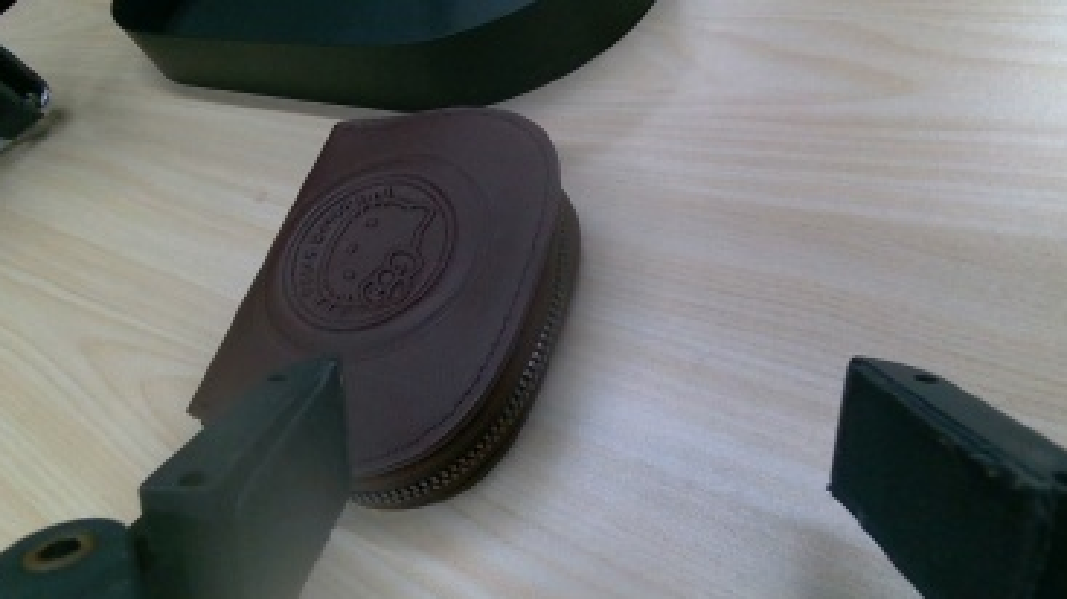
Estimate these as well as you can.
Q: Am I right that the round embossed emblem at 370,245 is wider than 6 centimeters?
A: no
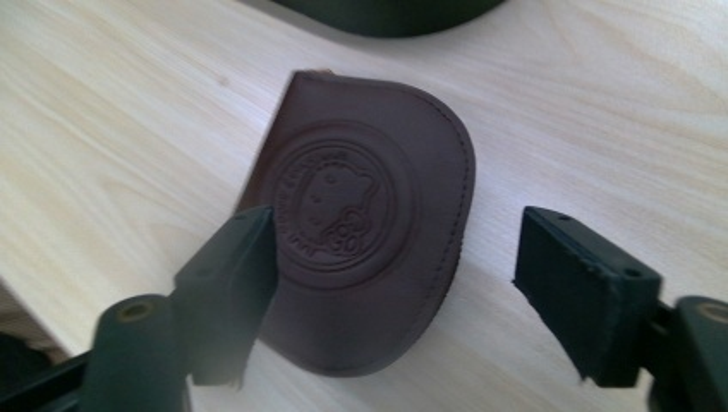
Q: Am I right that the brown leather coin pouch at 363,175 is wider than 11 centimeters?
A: no
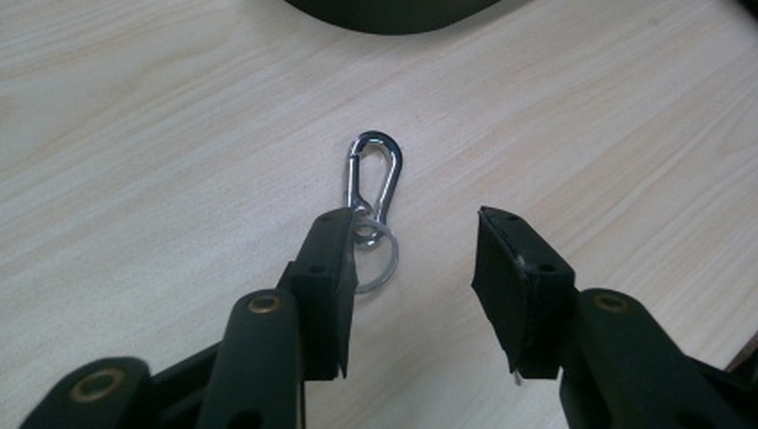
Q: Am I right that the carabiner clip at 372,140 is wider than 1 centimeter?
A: yes
